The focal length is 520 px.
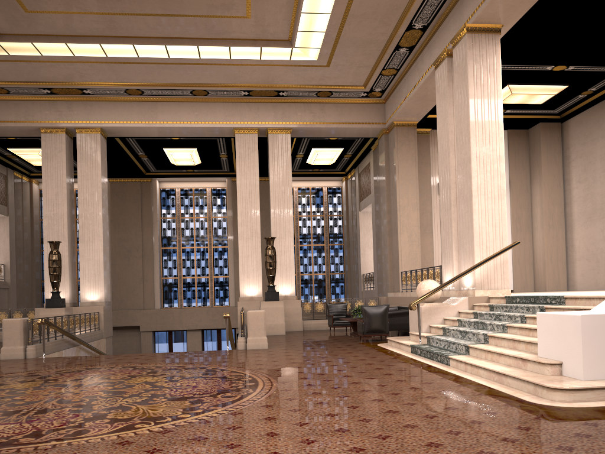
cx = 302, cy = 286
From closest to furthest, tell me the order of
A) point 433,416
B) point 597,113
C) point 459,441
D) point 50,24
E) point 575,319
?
point 459,441 → point 433,416 → point 575,319 → point 50,24 → point 597,113

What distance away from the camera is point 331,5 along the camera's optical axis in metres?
11.2

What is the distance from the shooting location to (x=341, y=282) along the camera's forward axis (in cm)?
2395

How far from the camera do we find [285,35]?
12.7 m

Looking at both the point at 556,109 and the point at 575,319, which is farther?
the point at 556,109

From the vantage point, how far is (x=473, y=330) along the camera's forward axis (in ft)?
27.2

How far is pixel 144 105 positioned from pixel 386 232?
8433 millimetres

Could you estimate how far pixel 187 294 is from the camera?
23205mm

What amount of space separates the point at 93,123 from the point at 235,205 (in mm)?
8108

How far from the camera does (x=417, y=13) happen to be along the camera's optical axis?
1150 cm

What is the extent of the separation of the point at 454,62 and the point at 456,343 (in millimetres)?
6372

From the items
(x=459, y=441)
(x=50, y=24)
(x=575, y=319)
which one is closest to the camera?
(x=459, y=441)

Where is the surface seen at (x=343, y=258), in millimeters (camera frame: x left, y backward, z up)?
(-1892, -23985, 1297)

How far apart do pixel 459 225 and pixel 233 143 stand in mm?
10021

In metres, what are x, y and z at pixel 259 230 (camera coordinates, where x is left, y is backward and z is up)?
(1.35, -16.24, 1.74)

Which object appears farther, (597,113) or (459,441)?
(597,113)

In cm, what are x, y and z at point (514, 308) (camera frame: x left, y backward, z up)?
(-352, -865, -37)

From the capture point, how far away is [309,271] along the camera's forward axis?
23799 millimetres

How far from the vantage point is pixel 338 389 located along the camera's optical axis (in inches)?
237

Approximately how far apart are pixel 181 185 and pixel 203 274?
407cm

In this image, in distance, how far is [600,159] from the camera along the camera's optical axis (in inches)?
588

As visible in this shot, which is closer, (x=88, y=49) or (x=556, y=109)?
(x=88, y=49)

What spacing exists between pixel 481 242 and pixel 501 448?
729 centimetres
